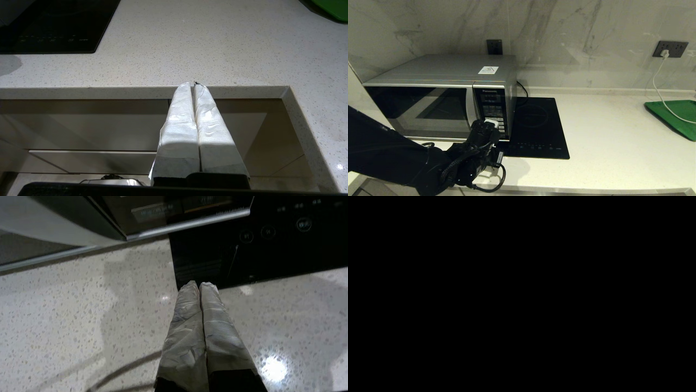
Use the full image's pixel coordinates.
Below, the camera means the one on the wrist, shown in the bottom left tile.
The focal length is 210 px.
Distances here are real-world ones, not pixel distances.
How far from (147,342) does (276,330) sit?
114 millimetres

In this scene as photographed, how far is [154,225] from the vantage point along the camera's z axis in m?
0.16

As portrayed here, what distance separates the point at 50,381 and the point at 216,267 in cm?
19.4

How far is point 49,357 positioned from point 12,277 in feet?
0.32

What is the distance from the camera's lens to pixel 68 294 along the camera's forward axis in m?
0.22

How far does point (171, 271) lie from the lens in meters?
0.20

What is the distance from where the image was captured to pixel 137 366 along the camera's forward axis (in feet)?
0.64

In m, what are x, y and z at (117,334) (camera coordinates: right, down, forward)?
(-0.054, 0.039, 0.202)

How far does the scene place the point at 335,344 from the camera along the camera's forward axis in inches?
6.68

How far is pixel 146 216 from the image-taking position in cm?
14.9

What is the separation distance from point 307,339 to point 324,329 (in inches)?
0.62

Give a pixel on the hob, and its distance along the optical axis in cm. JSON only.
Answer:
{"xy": [277, 247], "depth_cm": 18.5}

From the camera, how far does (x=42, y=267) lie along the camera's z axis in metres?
0.23

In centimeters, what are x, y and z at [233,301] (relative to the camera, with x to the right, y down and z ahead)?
(5.4, 0.6, 18.8)

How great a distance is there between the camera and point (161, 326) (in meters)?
0.20
